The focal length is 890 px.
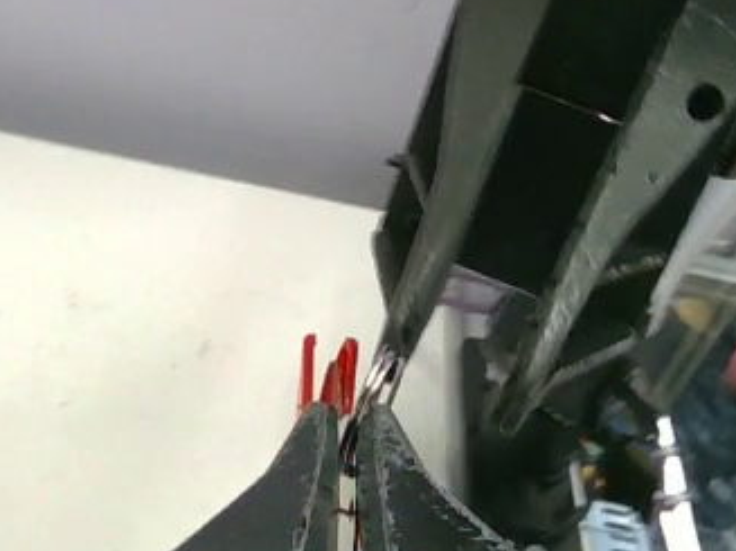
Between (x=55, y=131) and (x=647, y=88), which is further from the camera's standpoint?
(x=55, y=131)

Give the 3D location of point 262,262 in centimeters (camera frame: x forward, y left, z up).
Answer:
(66.3, 7.9, 1.0)

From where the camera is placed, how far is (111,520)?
46.7 cm

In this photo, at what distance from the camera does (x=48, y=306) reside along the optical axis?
0.576 metres

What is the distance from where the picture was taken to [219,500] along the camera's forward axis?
1.615 feet

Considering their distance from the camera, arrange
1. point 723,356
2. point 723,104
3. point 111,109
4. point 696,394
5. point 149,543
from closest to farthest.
point 723,104 → point 149,543 → point 696,394 → point 723,356 → point 111,109

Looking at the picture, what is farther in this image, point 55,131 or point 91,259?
point 55,131

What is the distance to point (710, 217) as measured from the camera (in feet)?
1.570

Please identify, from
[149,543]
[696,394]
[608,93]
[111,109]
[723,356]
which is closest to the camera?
[608,93]

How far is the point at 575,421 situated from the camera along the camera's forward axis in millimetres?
487

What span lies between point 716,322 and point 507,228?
581 millimetres

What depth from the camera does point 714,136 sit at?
200 mm

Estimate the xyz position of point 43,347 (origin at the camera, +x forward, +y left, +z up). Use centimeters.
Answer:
(55.0, 20.4, -4.5)

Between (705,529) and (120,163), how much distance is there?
51.4 cm

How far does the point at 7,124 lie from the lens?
2.527 feet

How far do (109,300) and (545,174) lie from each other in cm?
43.5

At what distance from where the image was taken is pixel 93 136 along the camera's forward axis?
2.539ft

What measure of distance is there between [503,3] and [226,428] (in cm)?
38.9

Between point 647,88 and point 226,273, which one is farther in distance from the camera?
point 226,273

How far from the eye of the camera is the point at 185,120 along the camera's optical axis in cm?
76.1

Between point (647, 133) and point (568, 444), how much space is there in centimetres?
37.8

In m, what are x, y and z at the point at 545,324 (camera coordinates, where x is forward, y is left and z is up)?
(0.165, -0.033, -0.009)

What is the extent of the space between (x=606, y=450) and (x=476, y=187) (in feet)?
1.534
